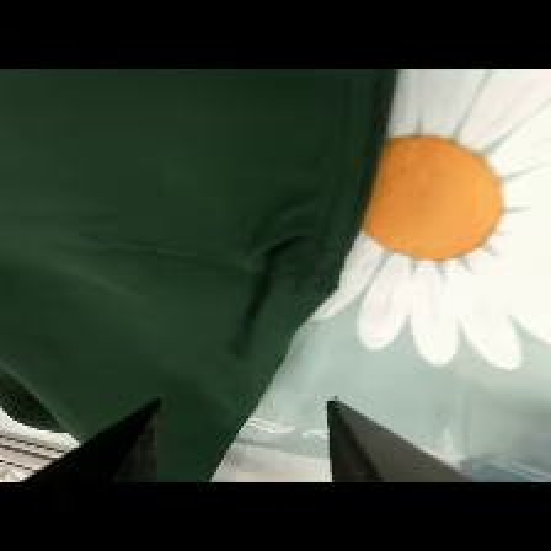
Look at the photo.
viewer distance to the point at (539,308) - 0.181 meters
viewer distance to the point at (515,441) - 0.234 meters
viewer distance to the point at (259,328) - 0.231 meters
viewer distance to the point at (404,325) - 0.209 meters
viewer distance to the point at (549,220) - 0.159 meters
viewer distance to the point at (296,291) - 0.212 meters
